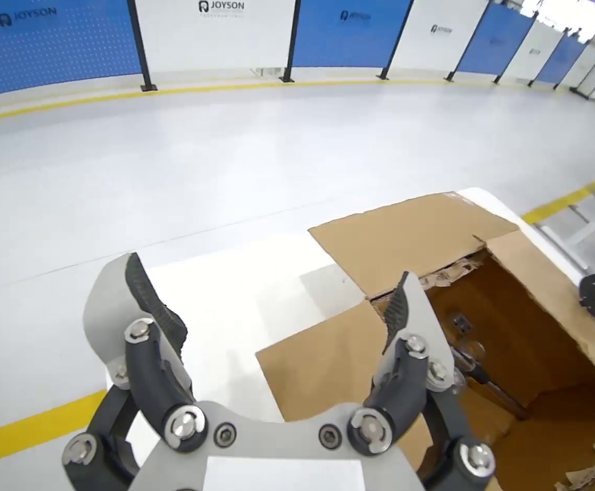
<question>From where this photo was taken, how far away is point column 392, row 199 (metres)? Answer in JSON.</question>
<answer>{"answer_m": 1.76}</answer>
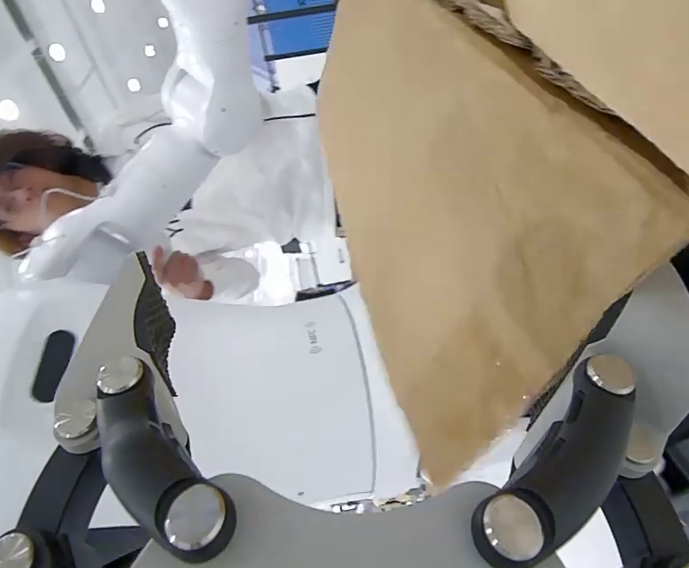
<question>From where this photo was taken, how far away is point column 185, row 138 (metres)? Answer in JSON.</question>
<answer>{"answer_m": 0.55}</answer>
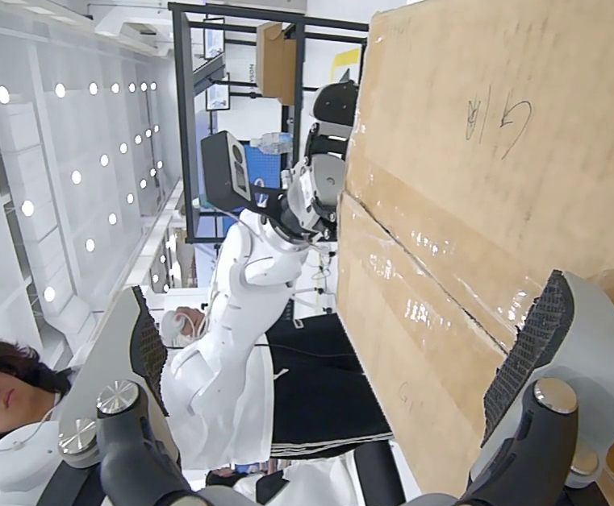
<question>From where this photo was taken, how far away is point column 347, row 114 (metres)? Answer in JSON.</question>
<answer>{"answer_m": 0.36}</answer>
